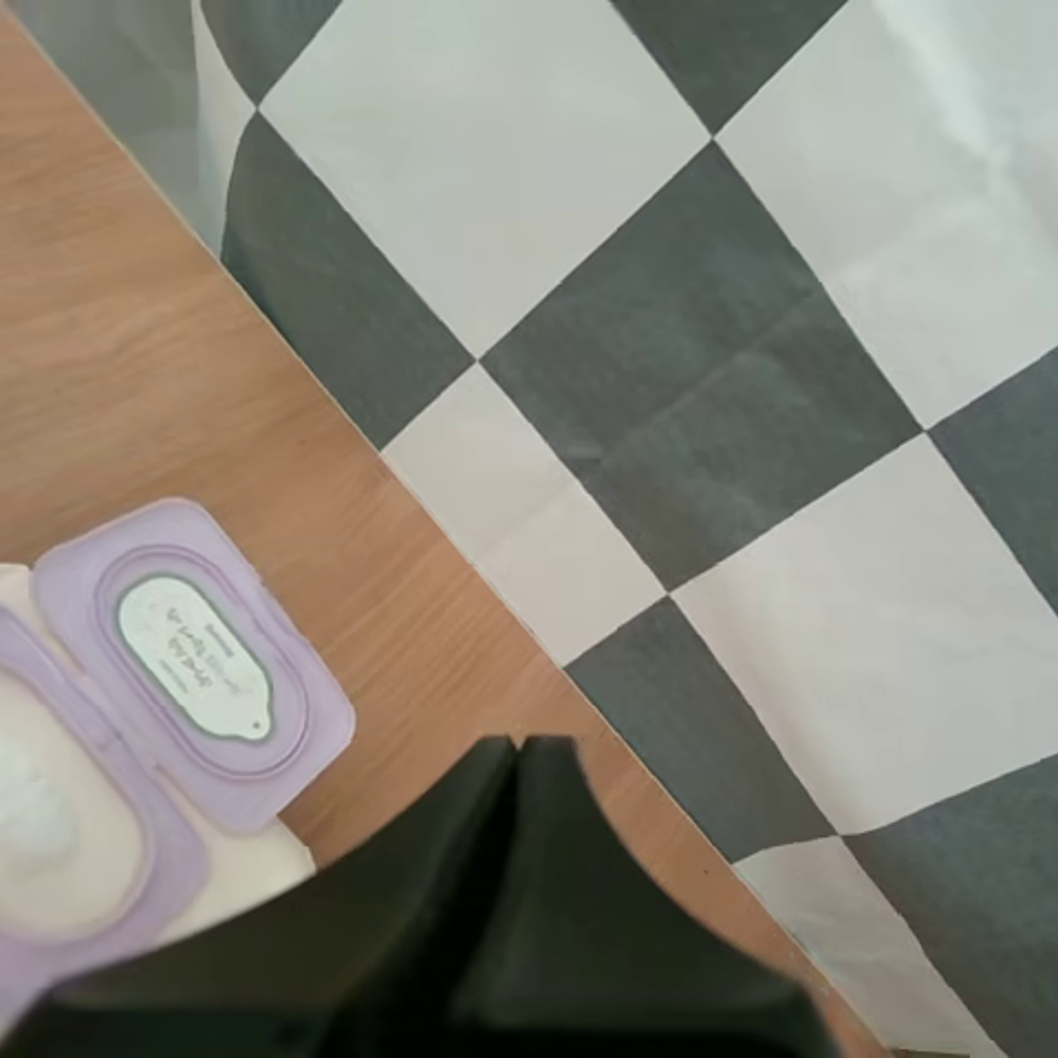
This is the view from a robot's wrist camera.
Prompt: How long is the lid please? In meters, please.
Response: 0.109 m

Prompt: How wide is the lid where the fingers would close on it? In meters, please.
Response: 0.067 m

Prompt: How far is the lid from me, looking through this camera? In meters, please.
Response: 0.287 m

